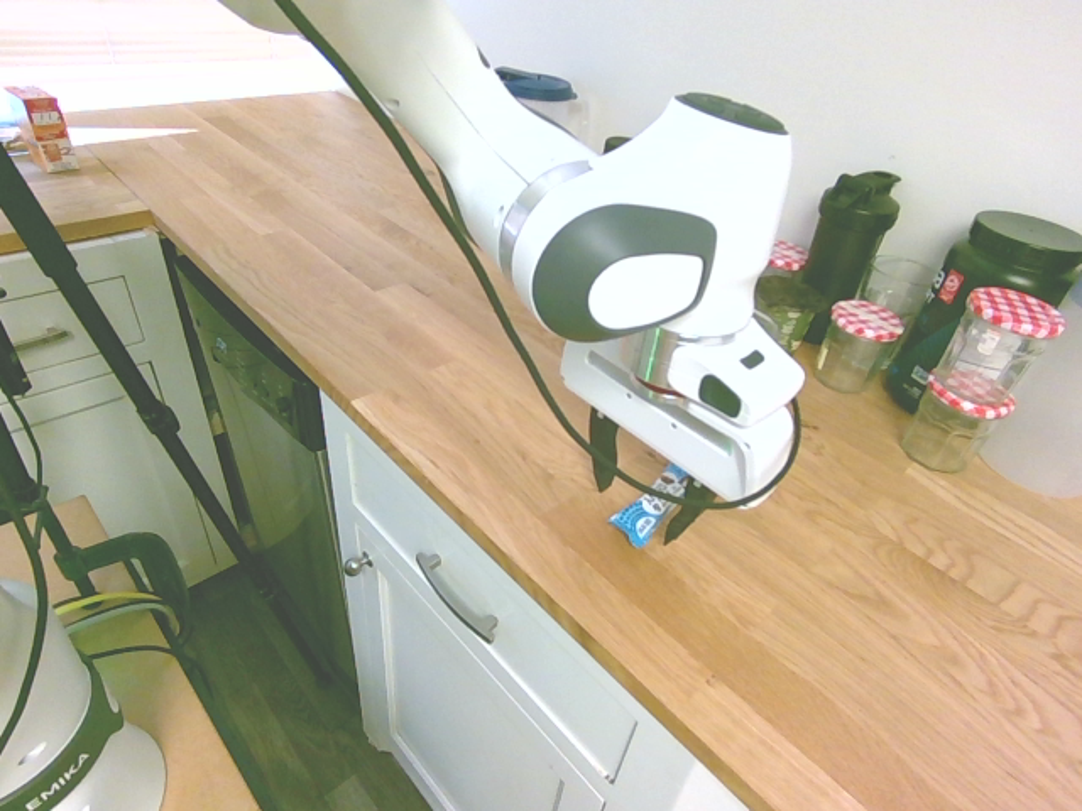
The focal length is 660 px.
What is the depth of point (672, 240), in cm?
34.7
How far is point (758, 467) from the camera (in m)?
0.442
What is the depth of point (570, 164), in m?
0.374
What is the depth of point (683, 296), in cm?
37.2
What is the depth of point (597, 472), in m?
0.601
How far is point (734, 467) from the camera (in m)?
0.463
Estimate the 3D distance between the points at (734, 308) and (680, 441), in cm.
11.7
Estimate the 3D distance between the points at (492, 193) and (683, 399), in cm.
19.6
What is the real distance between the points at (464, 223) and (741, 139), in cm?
18.3
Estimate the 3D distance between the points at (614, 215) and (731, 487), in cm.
22.9
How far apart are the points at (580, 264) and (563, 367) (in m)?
0.228
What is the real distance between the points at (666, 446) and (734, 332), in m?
0.113
